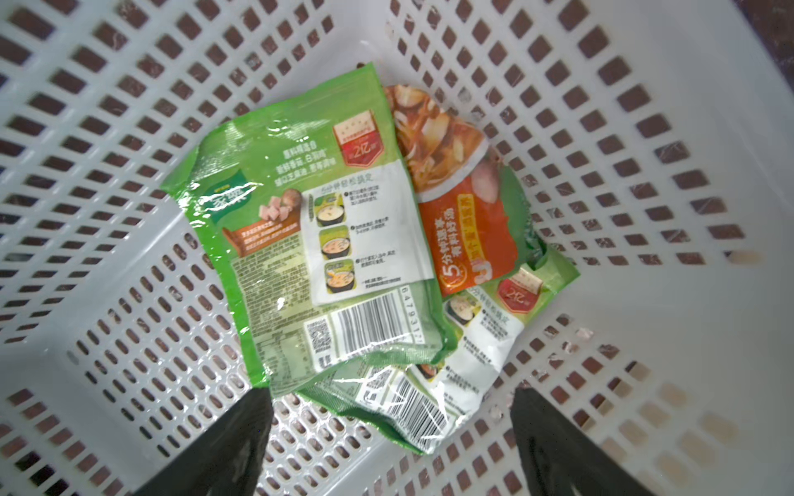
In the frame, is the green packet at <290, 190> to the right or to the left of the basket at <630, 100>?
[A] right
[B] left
B
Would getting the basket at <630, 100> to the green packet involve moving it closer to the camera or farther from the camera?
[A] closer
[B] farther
B
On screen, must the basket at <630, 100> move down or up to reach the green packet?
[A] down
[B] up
A
